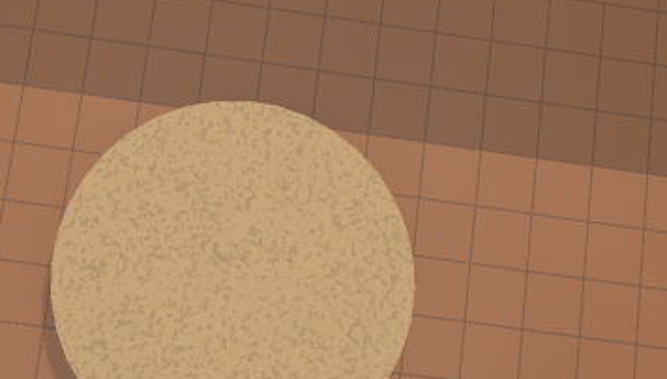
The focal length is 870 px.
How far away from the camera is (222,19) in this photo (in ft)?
0.750

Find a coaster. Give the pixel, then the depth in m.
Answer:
[233,284], 0.215 m

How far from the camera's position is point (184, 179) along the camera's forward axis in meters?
0.217

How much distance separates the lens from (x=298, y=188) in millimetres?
221

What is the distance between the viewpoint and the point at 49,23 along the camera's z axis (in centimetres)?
22.1

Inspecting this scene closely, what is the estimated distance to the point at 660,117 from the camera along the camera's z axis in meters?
0.243

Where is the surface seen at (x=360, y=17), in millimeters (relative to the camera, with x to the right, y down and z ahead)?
(7, -46, 235)

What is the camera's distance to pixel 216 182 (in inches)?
8.58

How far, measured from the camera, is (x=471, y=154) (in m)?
0.233

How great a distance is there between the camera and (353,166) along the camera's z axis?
22.4 cm
